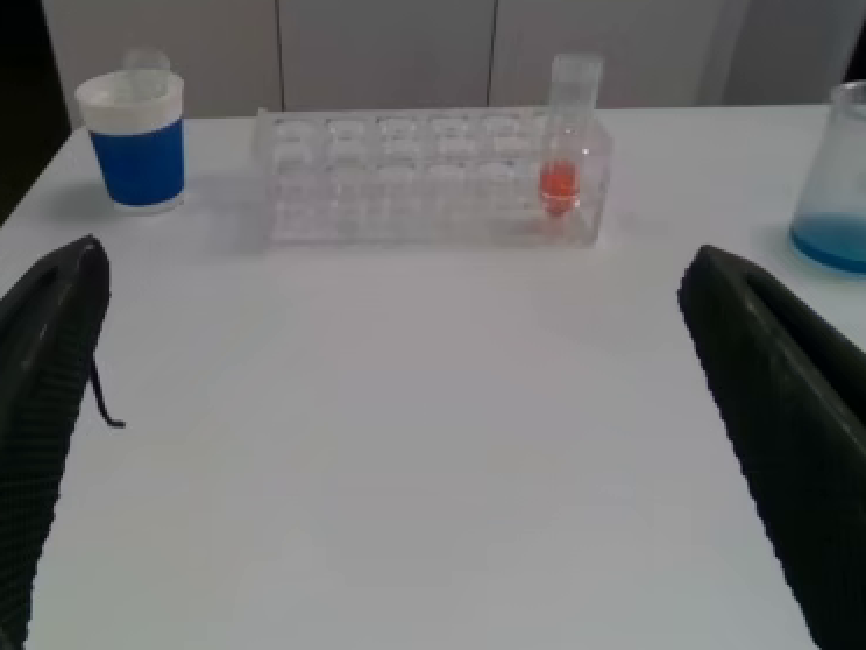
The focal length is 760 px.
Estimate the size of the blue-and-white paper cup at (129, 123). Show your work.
True size ≈ 10.6 cm
Endpoints: (129, 71), (129, 210)
Size in pixels = 210 - 71 = 139 px
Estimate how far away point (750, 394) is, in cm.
10.1
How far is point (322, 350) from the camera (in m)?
0.436
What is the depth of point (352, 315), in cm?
46.0
